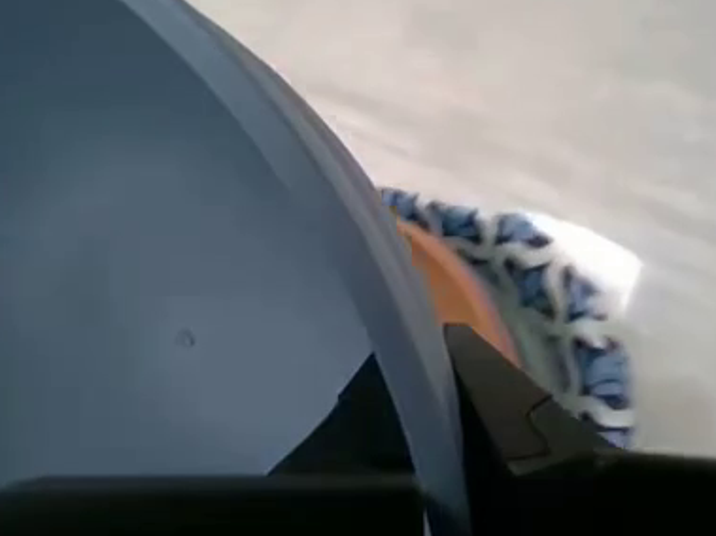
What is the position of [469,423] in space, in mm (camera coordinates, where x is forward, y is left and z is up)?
(72, -13, -18)

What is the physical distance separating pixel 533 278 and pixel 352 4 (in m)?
0.23

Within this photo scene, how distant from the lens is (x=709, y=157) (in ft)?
0.87

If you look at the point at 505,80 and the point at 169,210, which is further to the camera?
the point at 505,80

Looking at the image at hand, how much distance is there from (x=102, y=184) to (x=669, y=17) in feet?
0.91

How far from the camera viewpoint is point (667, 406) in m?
0.26

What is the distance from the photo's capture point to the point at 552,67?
0.30 meters

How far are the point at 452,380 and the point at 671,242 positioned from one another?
0.724 ft

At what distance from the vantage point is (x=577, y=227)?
0.28 metres

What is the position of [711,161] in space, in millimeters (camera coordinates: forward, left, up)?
(264, -152, 46)

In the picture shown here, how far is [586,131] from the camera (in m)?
0.29

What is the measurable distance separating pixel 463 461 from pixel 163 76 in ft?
0.26

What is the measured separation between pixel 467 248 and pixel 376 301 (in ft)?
0.61

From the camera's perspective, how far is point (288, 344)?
0.392 ft

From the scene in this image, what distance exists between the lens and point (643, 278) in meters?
0.27

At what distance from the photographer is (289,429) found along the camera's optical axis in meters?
0.12

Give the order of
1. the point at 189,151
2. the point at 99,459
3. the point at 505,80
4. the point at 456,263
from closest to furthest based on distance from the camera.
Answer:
the point at 189,151
the point at 99,459
the point at 456,263
the point at 505,80

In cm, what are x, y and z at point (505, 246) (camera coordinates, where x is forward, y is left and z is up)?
(23.4, -5.6, 0.8)

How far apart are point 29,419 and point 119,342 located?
0.100 ft

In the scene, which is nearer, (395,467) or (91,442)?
(395,467)

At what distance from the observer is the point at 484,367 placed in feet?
0.28

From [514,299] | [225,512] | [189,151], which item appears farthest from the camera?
[514,299]

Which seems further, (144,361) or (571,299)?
(571,299)
